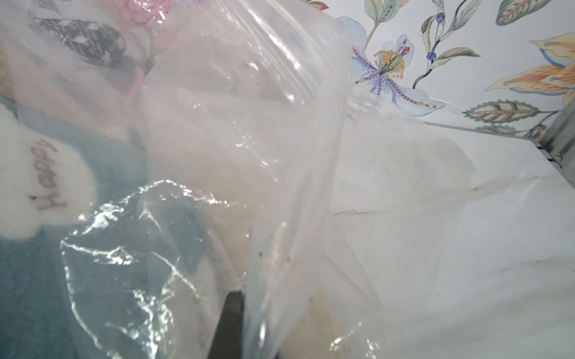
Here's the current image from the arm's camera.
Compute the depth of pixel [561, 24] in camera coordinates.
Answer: Approximately 44.7 centimetres.
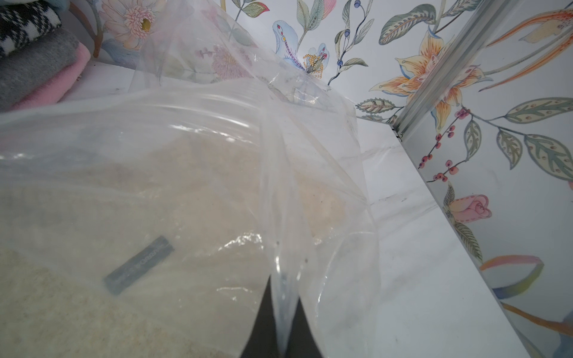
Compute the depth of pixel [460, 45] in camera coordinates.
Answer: Approximately 42.0 centimetres.
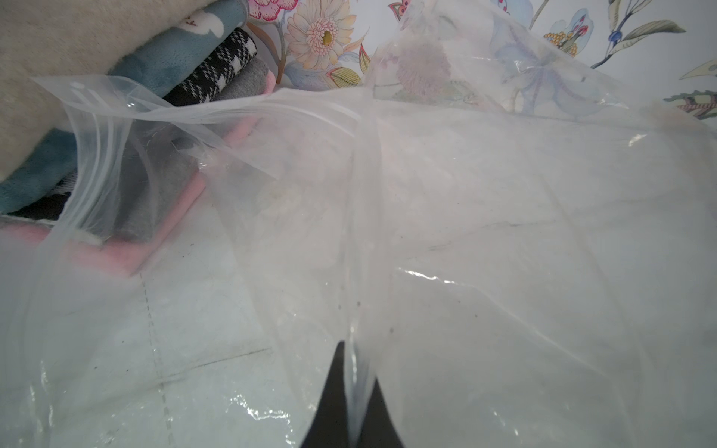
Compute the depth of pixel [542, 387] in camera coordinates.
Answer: Approximately 17.5 centimetres.
